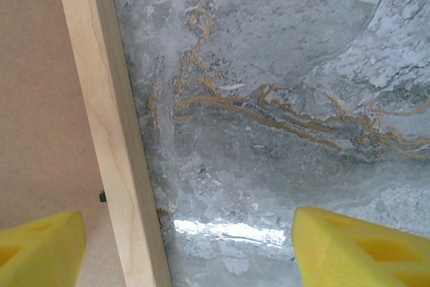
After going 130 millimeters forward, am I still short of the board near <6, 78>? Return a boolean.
false

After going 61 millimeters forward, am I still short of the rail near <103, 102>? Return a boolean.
false

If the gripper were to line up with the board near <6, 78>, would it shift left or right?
Left, no doubt.

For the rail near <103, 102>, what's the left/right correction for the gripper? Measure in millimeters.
Approximately 34 millimeters left.

